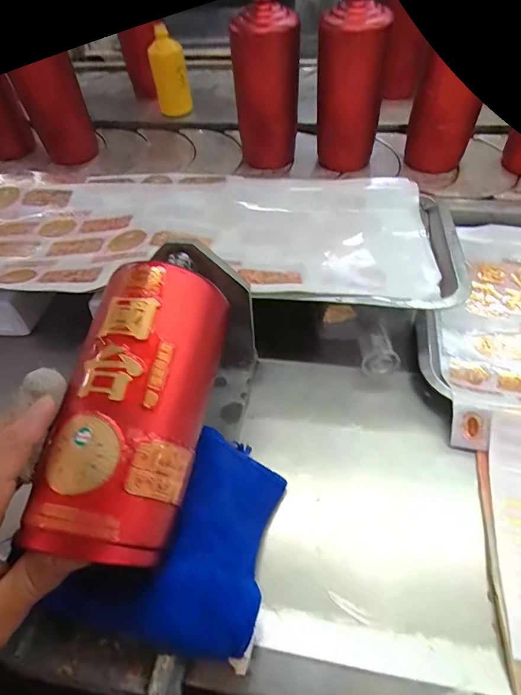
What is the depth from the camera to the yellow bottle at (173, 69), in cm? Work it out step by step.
Edges: (158, 22), (179, 118)
Real size across the view ≈ 17.3 cm
Size in pixels = sqrt((179 - 158)^2 + (118 - 22)^2) = 98 px
Focal length ≈ 410 px
Distance from the camera = focal length * real size / size in pixels = 410 * 17.3 / 98 = 72.4 cm
